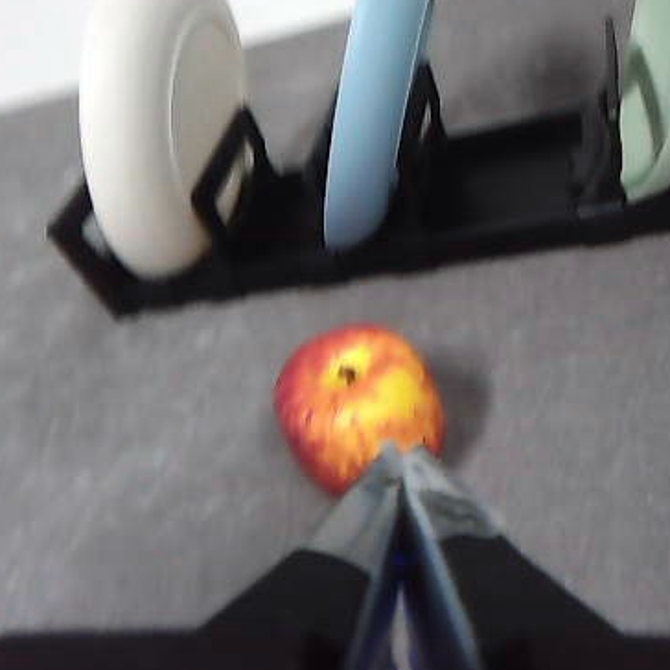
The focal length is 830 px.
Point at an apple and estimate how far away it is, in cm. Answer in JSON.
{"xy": [359, 405], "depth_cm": 33.1}
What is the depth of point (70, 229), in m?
0.499
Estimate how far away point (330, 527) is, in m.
0.102
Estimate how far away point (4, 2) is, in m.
0.823
